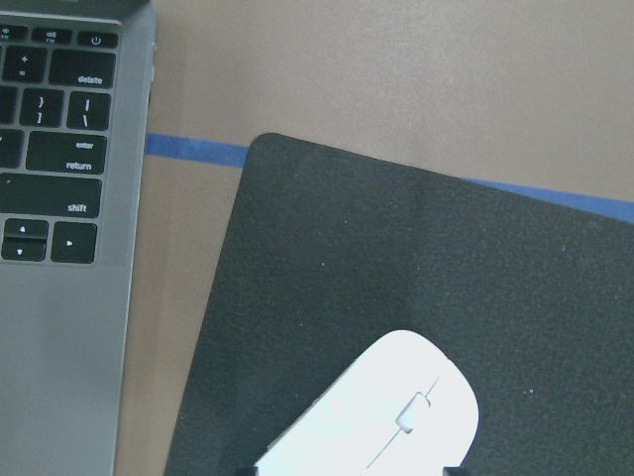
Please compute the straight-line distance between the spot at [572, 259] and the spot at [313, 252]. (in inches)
4.8 in

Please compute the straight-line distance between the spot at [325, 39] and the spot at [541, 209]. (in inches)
5.1 in

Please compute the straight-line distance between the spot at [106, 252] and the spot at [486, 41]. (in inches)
7.9 in

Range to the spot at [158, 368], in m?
0.194 m

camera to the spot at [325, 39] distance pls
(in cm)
21.7 cm

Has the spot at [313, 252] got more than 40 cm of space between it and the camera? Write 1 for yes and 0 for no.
0

